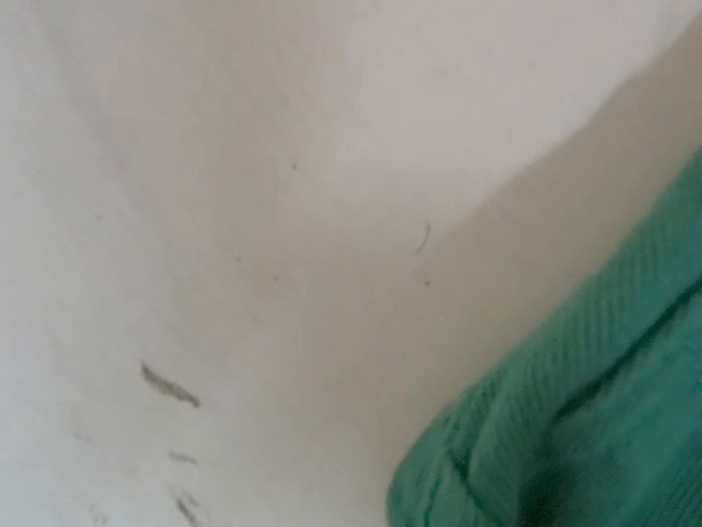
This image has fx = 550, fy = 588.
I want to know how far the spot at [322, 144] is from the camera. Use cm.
About 9.8 cm
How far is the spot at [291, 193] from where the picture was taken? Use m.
About 0.101 m
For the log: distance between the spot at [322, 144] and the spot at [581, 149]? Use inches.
About 1.7 in
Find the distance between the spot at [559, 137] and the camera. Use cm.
About 8.5 cm
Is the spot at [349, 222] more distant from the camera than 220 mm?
No
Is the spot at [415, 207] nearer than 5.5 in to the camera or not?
Yes
